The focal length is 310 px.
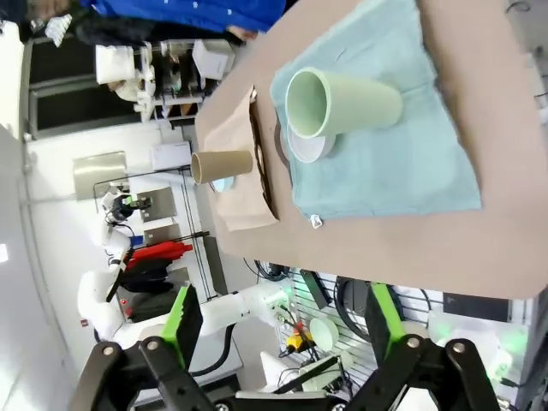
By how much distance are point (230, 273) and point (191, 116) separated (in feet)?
6.730

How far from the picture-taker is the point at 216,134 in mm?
1017

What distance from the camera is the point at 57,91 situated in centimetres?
350.6

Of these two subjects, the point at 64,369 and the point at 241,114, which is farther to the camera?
the point at 64,369

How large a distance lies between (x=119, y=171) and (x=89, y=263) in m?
1.354

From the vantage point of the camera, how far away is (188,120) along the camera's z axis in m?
3.732

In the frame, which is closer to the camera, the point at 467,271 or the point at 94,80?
the point at 467,271

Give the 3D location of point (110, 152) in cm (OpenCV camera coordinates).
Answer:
(-237.1, -85.0, 393.7)

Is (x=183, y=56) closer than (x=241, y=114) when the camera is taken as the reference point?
No

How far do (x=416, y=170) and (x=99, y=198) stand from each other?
4335mm

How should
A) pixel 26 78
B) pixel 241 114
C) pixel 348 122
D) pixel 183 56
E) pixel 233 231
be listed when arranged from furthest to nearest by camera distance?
pixel 26 78
pixel 183 56
pixel 233 231
pixel 241 114
pixel 348 122

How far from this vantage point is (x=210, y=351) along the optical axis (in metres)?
4.273

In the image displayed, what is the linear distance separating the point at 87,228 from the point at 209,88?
250.1cm

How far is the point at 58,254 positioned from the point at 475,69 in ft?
15.160

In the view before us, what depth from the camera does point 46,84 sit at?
3412 millimetres

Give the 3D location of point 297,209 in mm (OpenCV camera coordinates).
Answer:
(48, -7, 730)

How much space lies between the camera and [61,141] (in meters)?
3.575

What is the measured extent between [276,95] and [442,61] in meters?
0.389

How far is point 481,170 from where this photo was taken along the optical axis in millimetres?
340

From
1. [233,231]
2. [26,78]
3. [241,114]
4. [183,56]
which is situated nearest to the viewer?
[241,114]

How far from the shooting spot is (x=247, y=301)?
1.093 meters

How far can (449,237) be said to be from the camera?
40.3 centimetres

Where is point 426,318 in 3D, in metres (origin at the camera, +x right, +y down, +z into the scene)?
(0.340, 0.240, 0.623)
